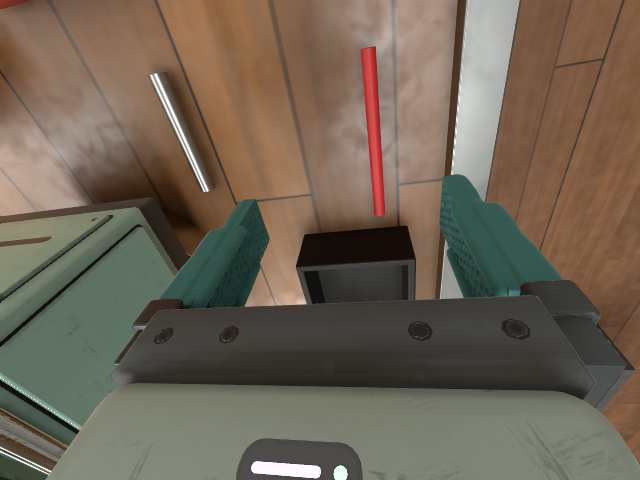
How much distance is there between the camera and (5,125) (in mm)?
298

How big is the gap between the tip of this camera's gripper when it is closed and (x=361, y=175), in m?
0.147

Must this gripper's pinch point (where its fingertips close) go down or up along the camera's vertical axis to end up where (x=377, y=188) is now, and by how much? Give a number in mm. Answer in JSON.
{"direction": "up", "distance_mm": 36}

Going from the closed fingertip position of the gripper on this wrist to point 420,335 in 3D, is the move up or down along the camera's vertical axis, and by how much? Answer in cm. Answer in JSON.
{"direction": "down", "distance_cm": 3.5}

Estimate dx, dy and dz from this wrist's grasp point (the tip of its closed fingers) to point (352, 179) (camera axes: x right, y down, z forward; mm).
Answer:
(19, -47, 139)

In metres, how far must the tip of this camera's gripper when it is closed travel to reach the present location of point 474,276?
0.071

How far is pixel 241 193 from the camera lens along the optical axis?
31.6cm

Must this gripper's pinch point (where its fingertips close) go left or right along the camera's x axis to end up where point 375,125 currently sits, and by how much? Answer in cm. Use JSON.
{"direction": "right", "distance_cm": 3.4}

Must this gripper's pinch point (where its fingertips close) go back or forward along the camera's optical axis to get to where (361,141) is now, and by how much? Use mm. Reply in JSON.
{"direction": "forward", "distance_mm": 116}

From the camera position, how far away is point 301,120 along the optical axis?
0.263 metres

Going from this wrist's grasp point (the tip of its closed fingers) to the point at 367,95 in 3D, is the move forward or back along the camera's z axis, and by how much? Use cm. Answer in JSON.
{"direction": "forward", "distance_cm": 8.3}

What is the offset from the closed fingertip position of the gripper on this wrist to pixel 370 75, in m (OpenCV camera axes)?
(0.026, -0.116, 0.073)

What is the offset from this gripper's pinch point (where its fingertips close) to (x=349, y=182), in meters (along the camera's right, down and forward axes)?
(0.016, -0.044, 0.142)

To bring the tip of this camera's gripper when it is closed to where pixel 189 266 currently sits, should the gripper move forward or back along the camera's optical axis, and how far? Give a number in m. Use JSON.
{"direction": "back", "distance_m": 0.042}

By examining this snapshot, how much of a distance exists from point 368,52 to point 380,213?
14.4 cm

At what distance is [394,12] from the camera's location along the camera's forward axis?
210mm

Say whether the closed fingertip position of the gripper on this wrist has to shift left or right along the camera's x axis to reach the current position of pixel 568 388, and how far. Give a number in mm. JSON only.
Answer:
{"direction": "right", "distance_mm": 27}

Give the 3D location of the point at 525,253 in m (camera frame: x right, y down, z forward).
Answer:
(0.061, 0.004, 0.083)
